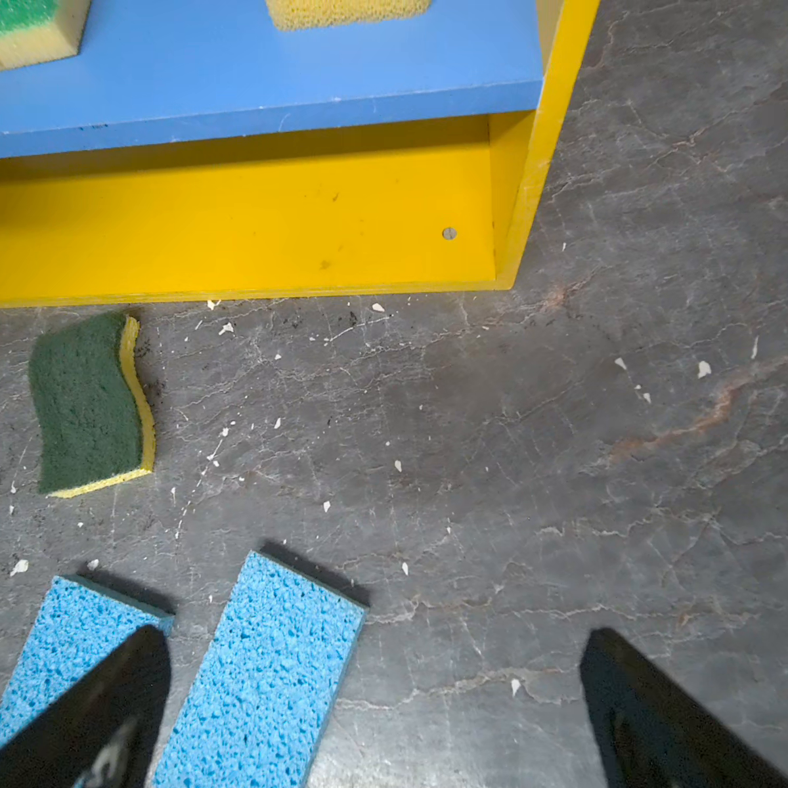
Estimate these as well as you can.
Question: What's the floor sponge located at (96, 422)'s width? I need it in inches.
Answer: approx. 2.9 in

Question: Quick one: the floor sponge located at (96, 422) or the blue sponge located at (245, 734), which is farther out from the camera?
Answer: the floor sponge

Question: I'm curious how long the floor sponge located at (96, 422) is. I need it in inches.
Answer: approx. 4.4 in

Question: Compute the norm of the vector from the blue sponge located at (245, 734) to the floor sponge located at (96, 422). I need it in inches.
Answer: approx. 7.7 in

